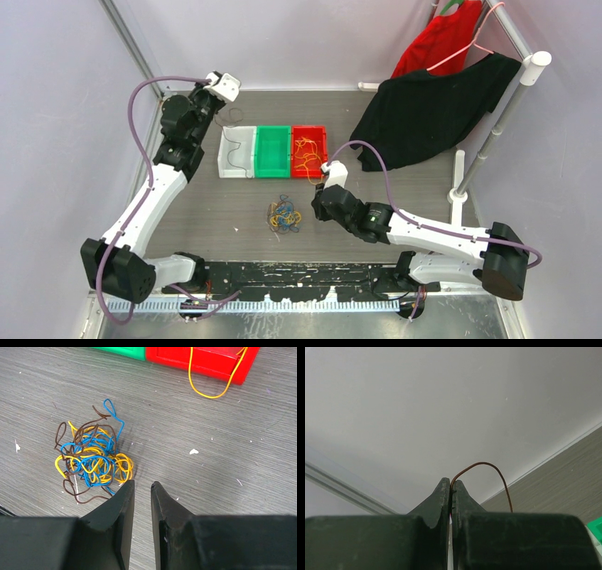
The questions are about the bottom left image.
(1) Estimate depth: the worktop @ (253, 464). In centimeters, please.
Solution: approximately 23.8 cm
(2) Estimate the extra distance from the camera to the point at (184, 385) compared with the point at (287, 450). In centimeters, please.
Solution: approximately 3.5 cm
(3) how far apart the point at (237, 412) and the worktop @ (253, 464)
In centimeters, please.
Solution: approximately 6.6 cm
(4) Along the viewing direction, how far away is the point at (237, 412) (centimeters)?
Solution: approximately 24.7 cm
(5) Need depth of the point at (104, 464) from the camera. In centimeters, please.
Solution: approximately 25.0 cm
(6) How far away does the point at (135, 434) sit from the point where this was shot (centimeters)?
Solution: approximately 27.6 cm
